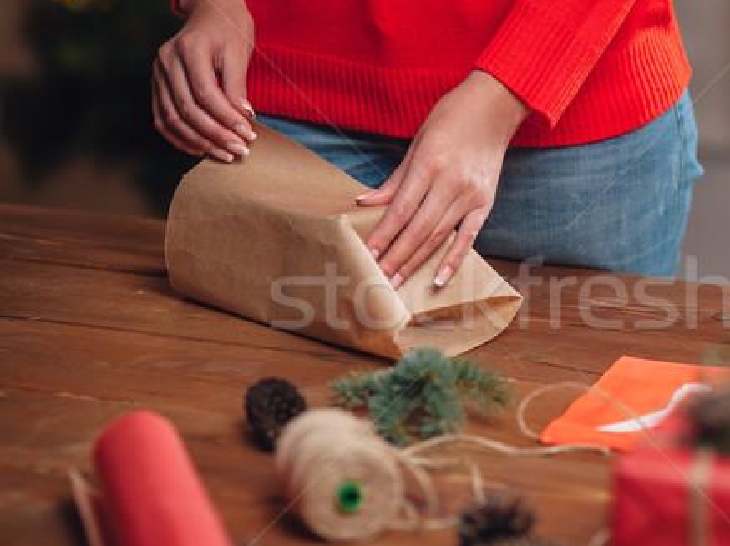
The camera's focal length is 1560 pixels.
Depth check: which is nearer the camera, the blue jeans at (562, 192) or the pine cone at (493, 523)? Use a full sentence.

Looking at the blue jeans at (562, 192) and the pine cone at (493, 523), the camera sits closer to the pine cone.

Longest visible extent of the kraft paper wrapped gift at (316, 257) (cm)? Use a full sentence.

Physically, the kraft paper wrapped gift at (316, 257) is about 27.8 centimetres in length.

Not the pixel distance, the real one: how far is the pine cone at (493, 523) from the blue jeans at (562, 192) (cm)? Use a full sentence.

The blue jeans at (562, 192) lie at a distance from the pine cone at (493, 523) of about 66.2 centimetres.

